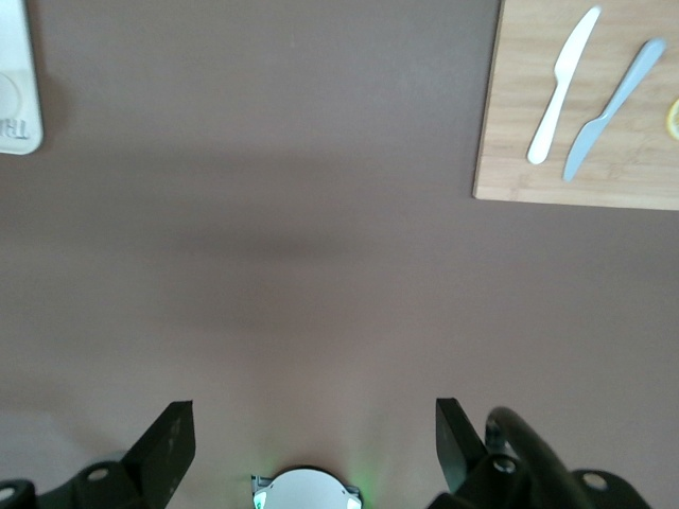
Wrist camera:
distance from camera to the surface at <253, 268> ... 580 mm.
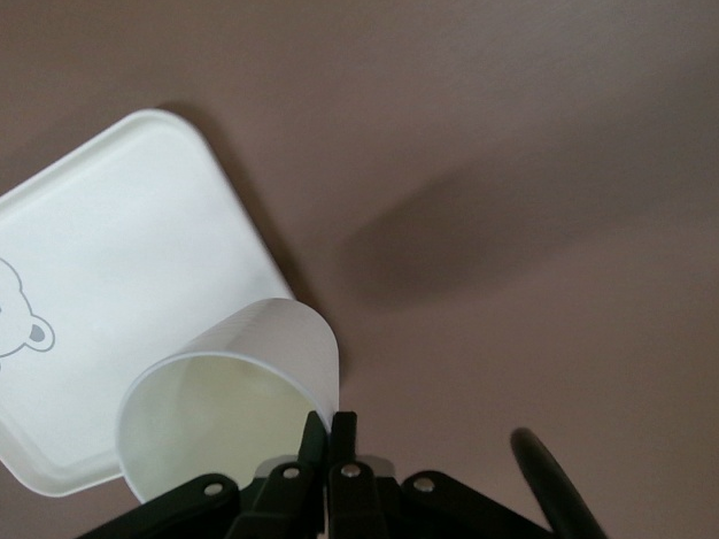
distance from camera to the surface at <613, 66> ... 220 mm.
